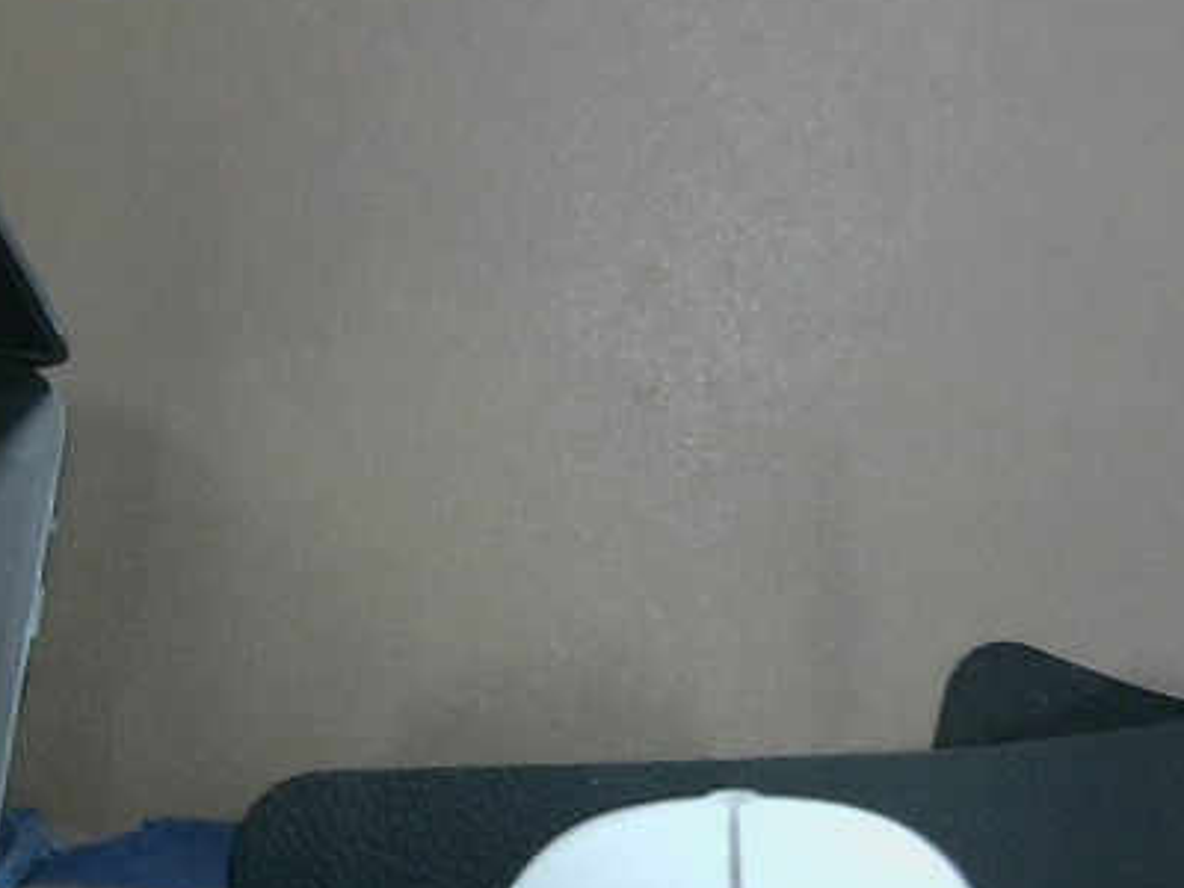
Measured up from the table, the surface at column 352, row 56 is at 0.00 m.
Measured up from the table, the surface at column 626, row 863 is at 0.06 m.
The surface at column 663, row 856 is 0.06 m above the table.
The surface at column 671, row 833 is 0.06 m above the table.
